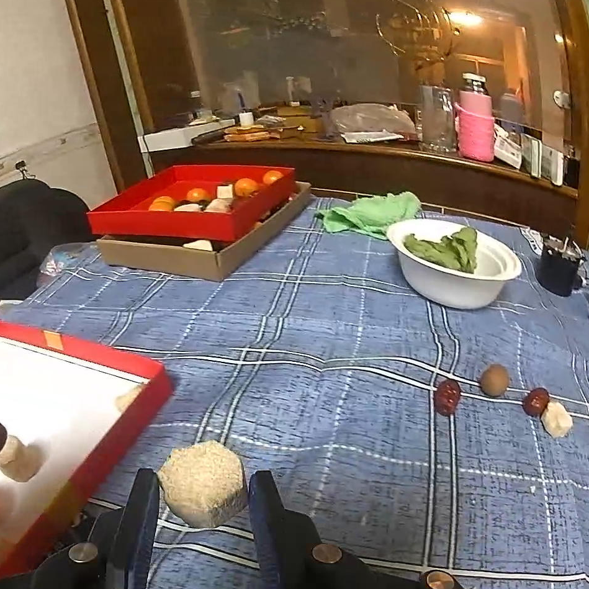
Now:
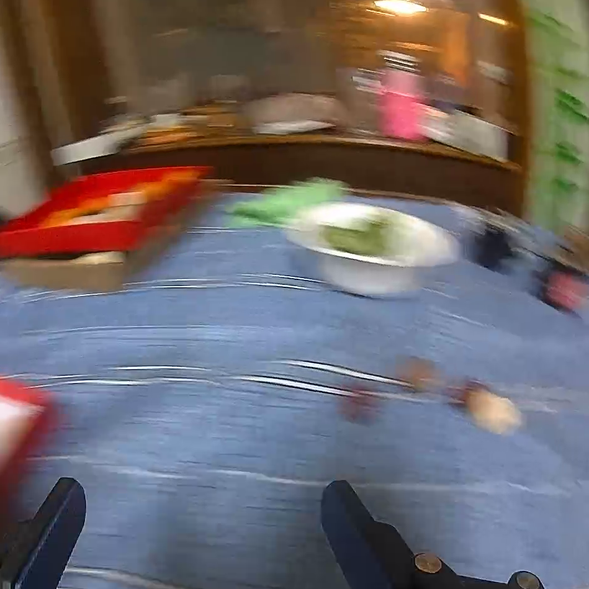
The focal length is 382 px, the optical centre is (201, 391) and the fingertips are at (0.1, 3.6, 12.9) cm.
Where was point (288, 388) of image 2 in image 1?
[384, 378]
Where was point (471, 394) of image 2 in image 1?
[537, 400]
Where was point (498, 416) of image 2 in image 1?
[558, 422]
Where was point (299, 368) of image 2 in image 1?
[392, 363]
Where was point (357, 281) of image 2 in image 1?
[439, 291]
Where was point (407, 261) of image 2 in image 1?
[484, 277]
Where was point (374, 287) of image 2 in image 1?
[455, 297]
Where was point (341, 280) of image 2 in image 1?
[425, 288]
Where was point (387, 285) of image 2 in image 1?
[466, 297]
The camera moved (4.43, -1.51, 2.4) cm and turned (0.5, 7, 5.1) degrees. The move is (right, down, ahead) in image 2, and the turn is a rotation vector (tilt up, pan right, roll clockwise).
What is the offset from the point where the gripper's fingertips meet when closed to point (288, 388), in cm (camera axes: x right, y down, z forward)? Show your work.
Same point in image 1: (384, 378)
Lens distortion: too large to triangulate
Depth ≈ 25.1 cm
Right of the camera ≈ 5.9 cm
Down from the camera ≈ -0.2 cm
Offset = (right, down, depth) - fingertips = (5.9, -0.2, 25.1) - (0.1, 3.6, 12.9) = (5.8, -3.8, 12.2) cm
Between the fingers? no
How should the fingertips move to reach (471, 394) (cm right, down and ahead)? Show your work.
Same point in image 1: (537, 400)
Lens distortion: too large to triangulate
Depth ≈ 20.7 cm
Right of the camera ≈ 17.9 cm
Down from the camera ≈ 0.2 cm
Offset = (right, down, depth) - fingertips = (17.9, 0.2, 20.7) - (0.1, 3.6, 12.9) = (17.8, -3.4, 7.8) cm
Between the fingers? no
